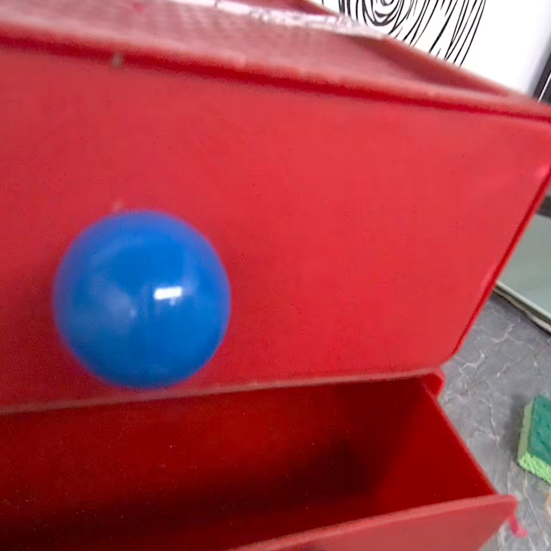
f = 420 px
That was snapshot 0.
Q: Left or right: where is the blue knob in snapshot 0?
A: left
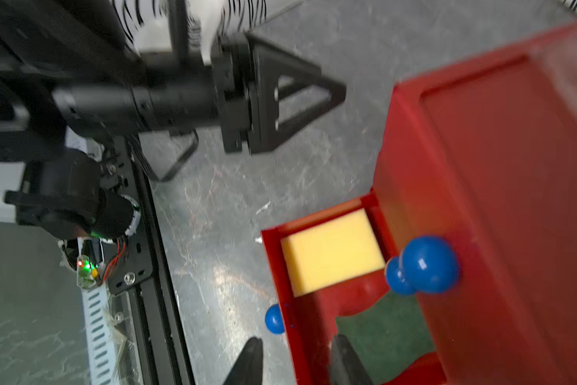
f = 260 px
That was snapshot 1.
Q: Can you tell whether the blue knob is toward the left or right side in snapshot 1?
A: right
